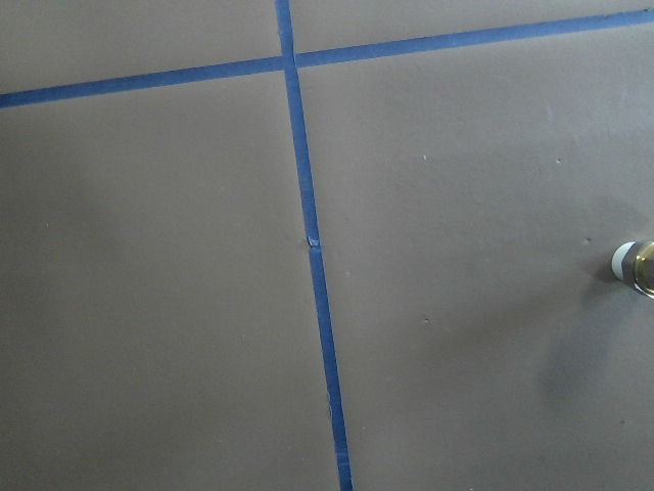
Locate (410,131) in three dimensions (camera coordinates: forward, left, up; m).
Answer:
(0.351, -0.061, 0.086)

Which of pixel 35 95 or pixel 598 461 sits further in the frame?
pixel 598 461

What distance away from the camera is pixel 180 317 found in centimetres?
35.9

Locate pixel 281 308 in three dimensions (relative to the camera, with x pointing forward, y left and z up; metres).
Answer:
(0.360, 0.035, -0.046)

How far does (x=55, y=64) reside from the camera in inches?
13.54

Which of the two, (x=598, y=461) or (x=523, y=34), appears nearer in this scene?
(x=523, y=34)

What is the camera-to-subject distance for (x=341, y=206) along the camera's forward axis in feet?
1.164

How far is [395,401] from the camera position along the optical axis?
36.6 centimetres

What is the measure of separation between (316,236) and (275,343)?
3.41 inches

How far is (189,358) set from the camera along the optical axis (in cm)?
36.1

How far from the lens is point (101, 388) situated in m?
0.362

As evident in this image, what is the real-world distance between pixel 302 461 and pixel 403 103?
0.282m

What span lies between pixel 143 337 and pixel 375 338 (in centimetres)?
17.6

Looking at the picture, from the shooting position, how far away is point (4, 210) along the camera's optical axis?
0.351m

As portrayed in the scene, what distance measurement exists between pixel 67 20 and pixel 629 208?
43.7 centimetres

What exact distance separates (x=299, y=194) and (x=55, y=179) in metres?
0.180

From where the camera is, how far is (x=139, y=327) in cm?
35.9

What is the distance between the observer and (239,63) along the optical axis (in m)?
0.346

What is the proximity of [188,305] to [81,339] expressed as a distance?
0.085m

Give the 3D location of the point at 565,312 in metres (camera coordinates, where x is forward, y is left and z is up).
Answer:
(0.363, -0.182, -0.049)
